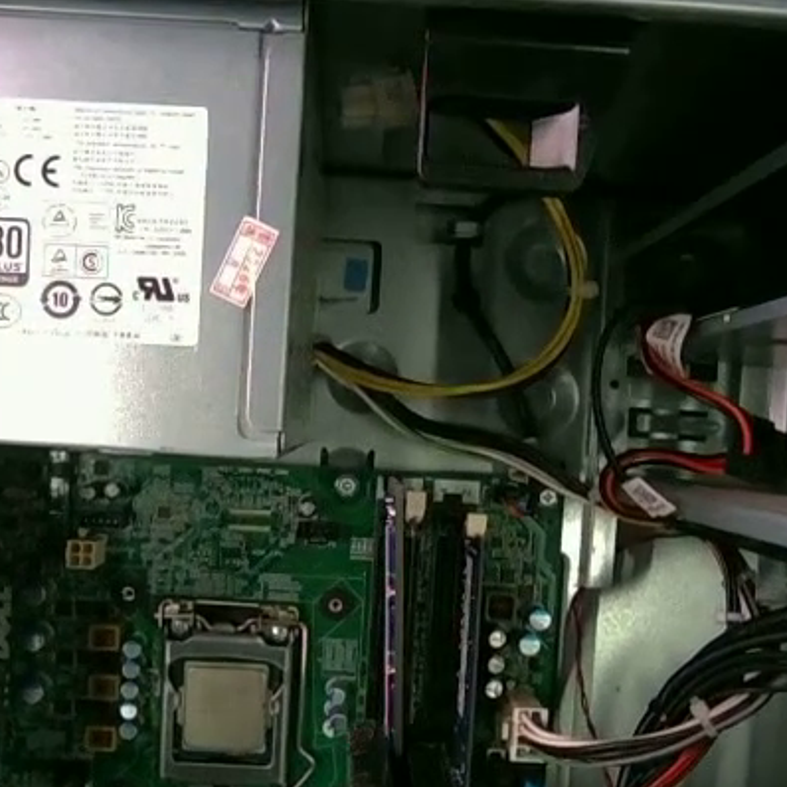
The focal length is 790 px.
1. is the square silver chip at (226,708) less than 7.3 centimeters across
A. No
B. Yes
B. Yes
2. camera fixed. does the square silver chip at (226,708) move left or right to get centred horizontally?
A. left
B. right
B. right
